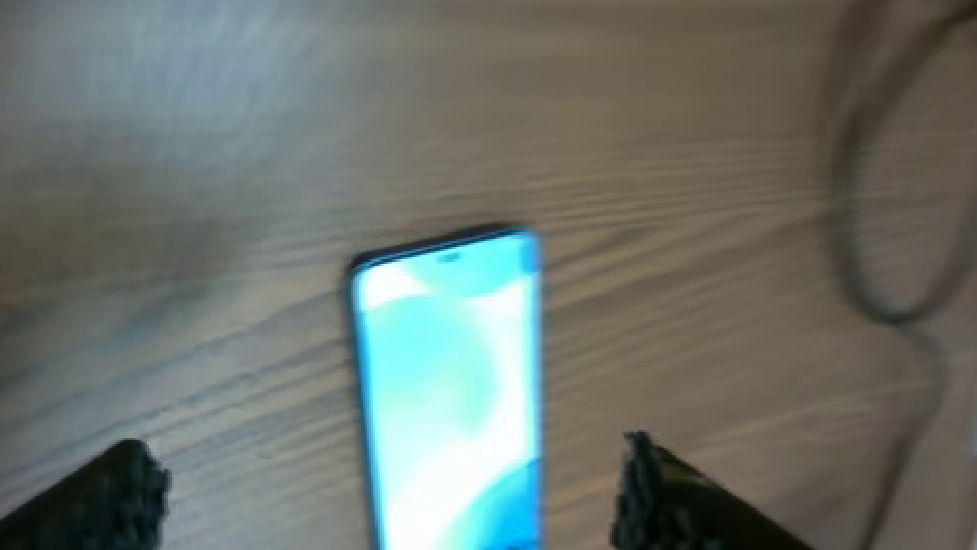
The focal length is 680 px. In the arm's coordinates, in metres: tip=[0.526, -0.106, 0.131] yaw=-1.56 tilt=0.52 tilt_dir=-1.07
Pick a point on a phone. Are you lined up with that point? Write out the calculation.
Phone: at (442, 293)
Spot straight below the gripper: (199, 259)
Error right in the image ≈ 0.083 m
Error up in the image ≈ -0.019 m
Image right, in the arm's axes = (cos(yaw), sin(yaw)) = (cos(-1.56), sin(-1.56)) = (0.011, -1.000)
Image up, in the arm's axes = (-sin(yaw), cos(yaw)) = (1.000, 0.011)
Move = error right · image right + error up · image up = 0.083 · (0.011, -1.000) + (-0.019) · (1.000, 0.011) = (-0.018, -0.083) m
Goal = tip + move = (0.526, -0.106) + (-0.018, -0.083) = (0.508, -0.189) m
Length of the move = √((-0.018)² + (-0.083)²) = 0.085 m
Lined up (within 0.02 m)? 0.085 ≥ 0.02, so no
